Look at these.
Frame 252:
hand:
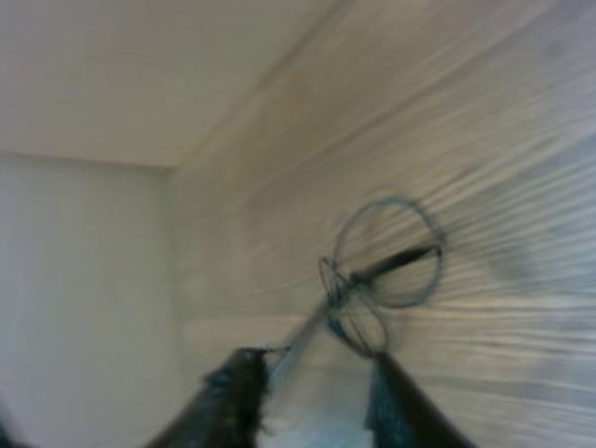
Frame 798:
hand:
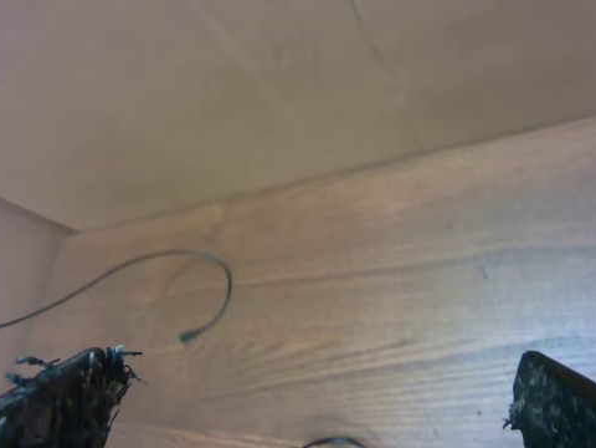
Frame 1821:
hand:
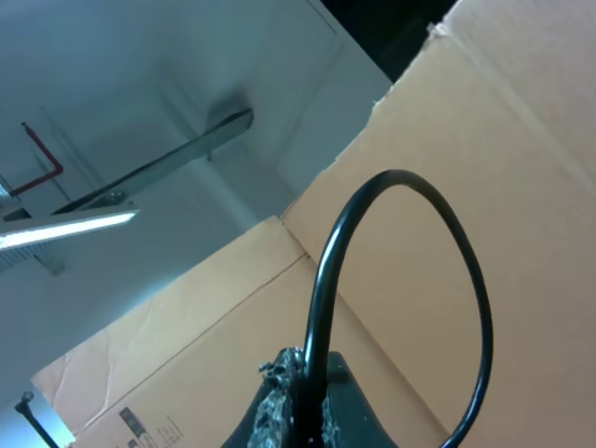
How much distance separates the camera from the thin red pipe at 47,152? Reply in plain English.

Estimated at 335.8 cm.

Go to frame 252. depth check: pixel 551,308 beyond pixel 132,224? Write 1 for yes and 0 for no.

0

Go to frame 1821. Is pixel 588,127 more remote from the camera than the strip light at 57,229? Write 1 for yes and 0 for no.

0

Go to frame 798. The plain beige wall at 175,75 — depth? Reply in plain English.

About 47.9 cm from the camera.

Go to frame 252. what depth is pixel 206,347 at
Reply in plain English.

Depth: 88.4 cm.

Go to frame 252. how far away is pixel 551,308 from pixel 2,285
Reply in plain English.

About 96.0 cm.

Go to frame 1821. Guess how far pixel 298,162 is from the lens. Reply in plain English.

Its depth is about 399.8 cm.

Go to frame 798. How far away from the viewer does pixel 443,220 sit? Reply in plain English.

50.8 cm, roughly.

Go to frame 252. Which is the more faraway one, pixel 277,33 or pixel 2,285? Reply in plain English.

Pixel 2,285 is deeper.

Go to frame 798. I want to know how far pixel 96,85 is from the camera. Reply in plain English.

50.7 cm.

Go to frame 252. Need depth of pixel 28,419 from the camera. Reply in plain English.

It's roughly 81.6 cm from the lens.

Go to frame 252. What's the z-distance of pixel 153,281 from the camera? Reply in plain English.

About 100.8 cm from the camera.

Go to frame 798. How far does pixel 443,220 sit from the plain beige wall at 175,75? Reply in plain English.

Close to 37.3 cm.

